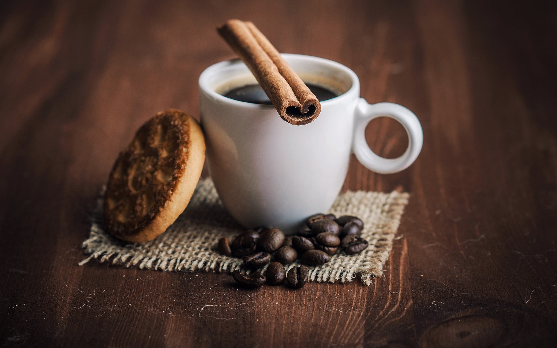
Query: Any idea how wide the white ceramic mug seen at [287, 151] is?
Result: 8.3 cm
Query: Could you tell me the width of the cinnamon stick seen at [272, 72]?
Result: 1.3 cm
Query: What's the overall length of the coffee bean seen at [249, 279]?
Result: 1.2 cm
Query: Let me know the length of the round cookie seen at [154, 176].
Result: 5.5 cm
